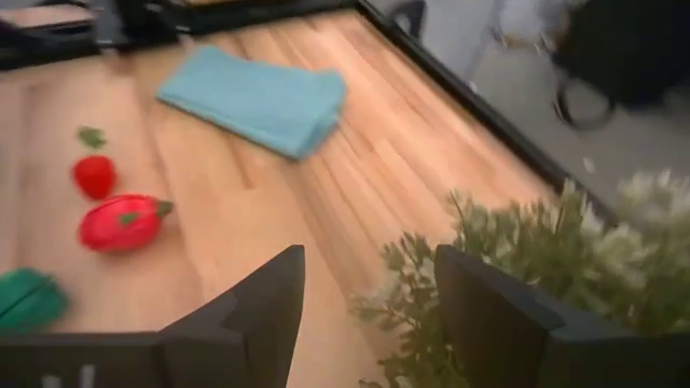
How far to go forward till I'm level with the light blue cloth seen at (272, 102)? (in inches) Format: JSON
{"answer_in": 14.5}
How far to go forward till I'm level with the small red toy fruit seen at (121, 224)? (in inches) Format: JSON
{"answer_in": 6.6}
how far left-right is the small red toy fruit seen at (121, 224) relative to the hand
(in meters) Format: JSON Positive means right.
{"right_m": -0.197}
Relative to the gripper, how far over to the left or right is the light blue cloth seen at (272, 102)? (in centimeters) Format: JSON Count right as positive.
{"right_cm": -10.2}
